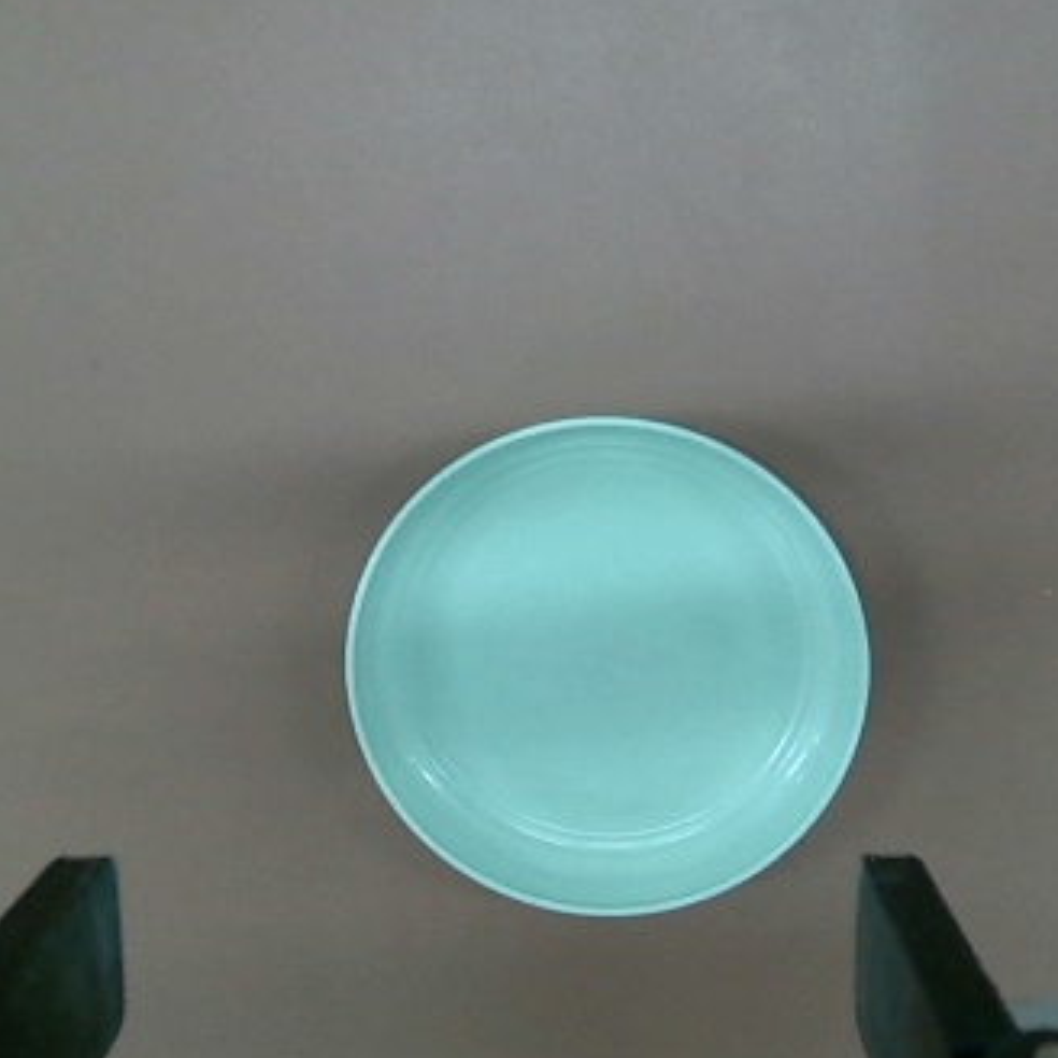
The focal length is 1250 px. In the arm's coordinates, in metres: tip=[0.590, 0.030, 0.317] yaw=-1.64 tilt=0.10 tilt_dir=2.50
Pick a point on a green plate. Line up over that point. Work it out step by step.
Green plate: pixel (608, 640)
Where the gripper would land: (589, 436)
Gap right in the image ≈ 0.005 m
Gap up in the image ≈ -0.085 m
Image right, in the arm's axes = (cos(yaw), sin(yaw)) = (cos(-1.64), sin(-1.64)) = (-0.069, -0.998)
Image up, in the arm's axes = (-sin(yaw), cos(yaw)) = (0.998, -0.069)
Move = gap right × image right + gap up × image up = 0.005 × (-0.069, -0.998) + (-0.085) × (0.998, -0.069) = (-0.085, 0.001) m
Target = tip + move = (0.590, 0.030) + (-0.085, 0.001) = (0.505, 0.031) m
Length of the move = √((-0.085)² + 0.001²) = 0.085 m
Lined up before moving (within 0.02 m)? 0.085 ≥ 0.02, so no
